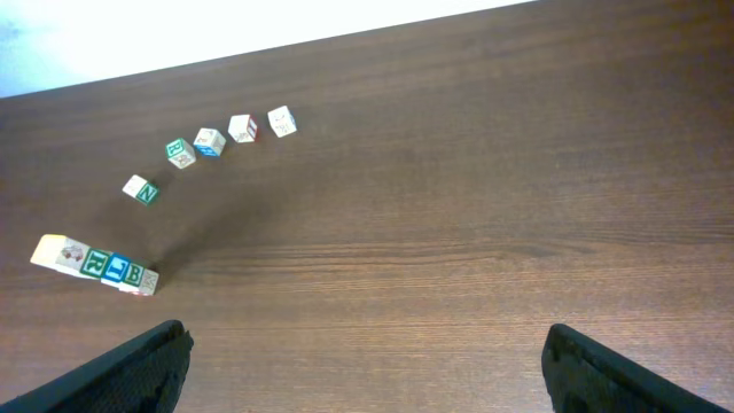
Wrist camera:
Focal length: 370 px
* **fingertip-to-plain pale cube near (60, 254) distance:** 17 in.
